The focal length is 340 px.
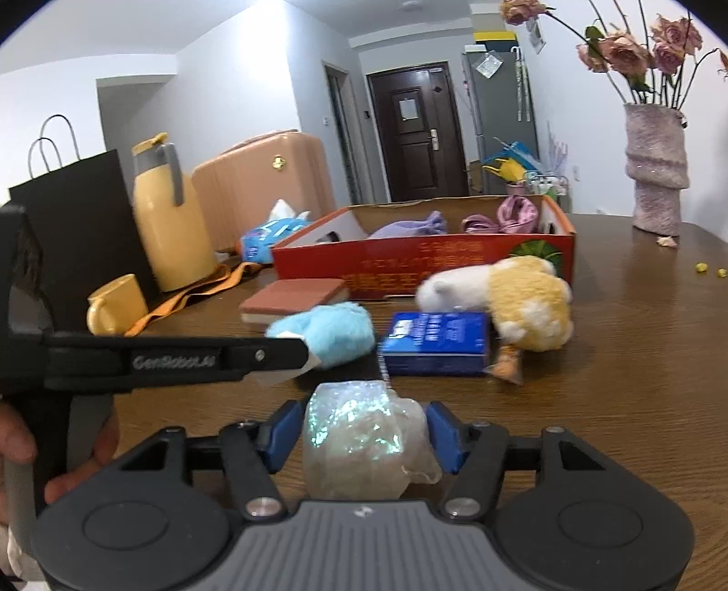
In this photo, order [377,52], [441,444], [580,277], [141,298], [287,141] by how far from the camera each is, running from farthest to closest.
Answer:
[377,52] > [287,141] > [141,298] > [580,277] > [441,444]

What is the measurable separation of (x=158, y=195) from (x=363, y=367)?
52.8 cm

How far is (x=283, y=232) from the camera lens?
0.540 metres

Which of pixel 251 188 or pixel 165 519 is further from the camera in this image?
pixel 251 188

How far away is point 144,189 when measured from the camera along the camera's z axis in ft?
1.624

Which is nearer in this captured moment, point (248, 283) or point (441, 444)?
point (441, 444)

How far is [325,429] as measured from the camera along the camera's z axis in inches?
4.57

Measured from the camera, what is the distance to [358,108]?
12.128ft

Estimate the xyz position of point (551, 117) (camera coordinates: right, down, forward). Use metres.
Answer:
(1.256, -1.430, 1.710)

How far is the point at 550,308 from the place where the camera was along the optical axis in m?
0.192

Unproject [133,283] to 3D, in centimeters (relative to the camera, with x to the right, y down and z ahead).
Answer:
(-38.3, -7.3, 45.9)

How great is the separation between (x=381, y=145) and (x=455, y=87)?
54.26 inches

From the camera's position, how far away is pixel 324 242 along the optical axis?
1.522ft

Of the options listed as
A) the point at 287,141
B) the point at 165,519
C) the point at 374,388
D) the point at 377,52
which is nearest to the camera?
the point at 165,519

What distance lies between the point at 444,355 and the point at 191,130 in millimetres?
3693

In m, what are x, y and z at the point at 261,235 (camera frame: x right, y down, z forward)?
(-0.181, -0.161, 0.555)

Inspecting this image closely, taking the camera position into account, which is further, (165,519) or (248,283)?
(248,283)

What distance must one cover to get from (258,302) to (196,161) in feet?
11.316

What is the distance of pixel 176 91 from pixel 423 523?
404.1 cm

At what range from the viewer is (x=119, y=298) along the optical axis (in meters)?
0.432

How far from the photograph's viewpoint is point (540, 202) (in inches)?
16.57

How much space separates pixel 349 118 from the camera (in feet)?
11.648

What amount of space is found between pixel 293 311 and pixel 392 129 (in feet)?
15.607
